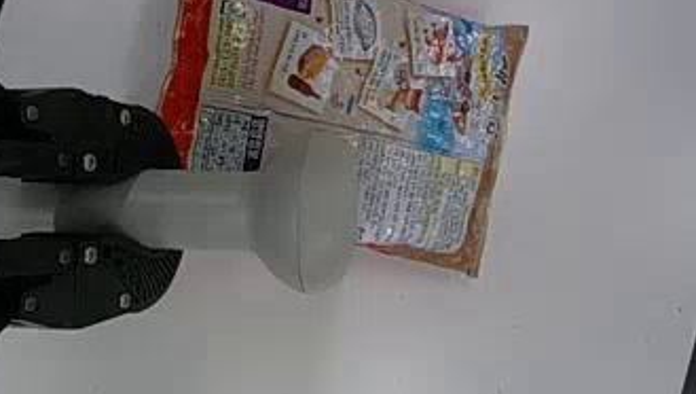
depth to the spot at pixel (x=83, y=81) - 9.5 inches
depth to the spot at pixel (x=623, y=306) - 16.2 inches
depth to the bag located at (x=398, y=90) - 10.5 inches
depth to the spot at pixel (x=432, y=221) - 11.3 inches
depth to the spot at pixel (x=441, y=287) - 13.3 inches
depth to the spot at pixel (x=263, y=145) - 9.4 inches
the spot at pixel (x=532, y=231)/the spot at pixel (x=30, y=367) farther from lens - the spot at pixel (x=532, y=231)
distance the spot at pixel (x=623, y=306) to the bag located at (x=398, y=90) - 11.8 inches
